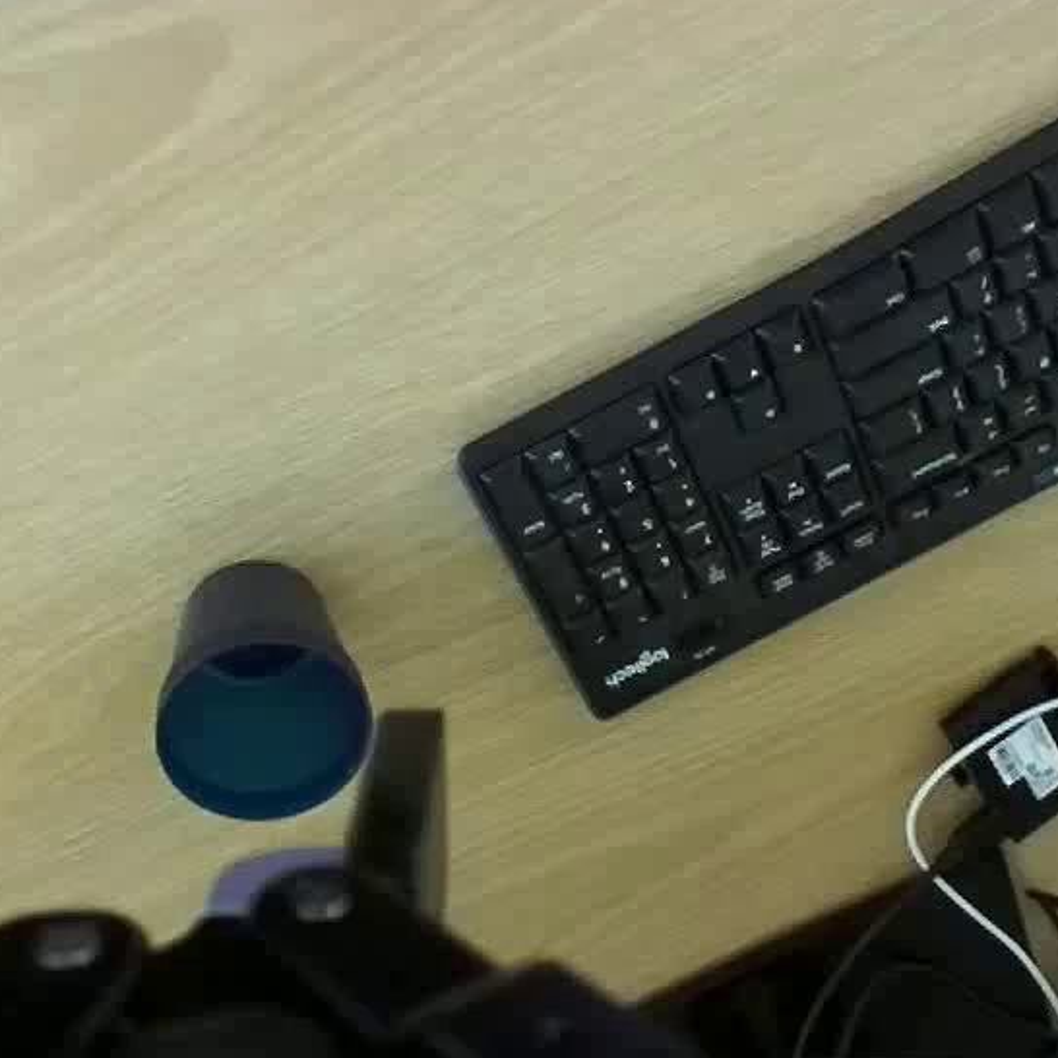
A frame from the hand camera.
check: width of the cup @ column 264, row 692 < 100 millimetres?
Yes
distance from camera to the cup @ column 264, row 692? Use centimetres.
51.8 centimetres
